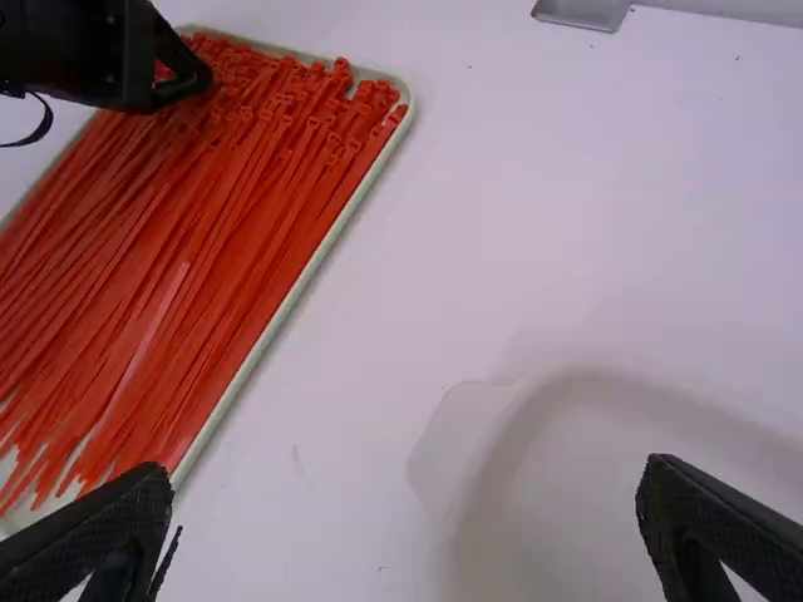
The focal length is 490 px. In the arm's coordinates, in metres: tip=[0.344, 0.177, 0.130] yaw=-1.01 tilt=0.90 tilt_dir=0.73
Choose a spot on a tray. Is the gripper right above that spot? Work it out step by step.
Tray: pixel (20, 517)
Spot straight below the gripper: (470, 511)
Error right in the picture ~ -0.270 m
Error up in the picture ~ 0.001 m
Picture right, in the arm's axes = (cos(yaw), sin(yaw)) = (cos(-1.01), sin(-1.01)) = (0.532, -0.847)
Picture up, in the arm's axes = (-sin(yaw), cos(yaw)) = (0.847, 0.532)
Move = error right * picture right + error up * picture up = -0.270 * (0.532, -0.847) + 0.001 * (0.847, 0.532) = (-0.143, 0.229) m
Goal = tip + move = (0.344, 0.177) + (-0.143, 0.229) = (0.201, 0.406) m
Distance to move = sqrt((-0.143)**2 + 0.229**2) = 0.270 m
Lined up (within 0.02 m)? 0.270 >= 0.02, so no
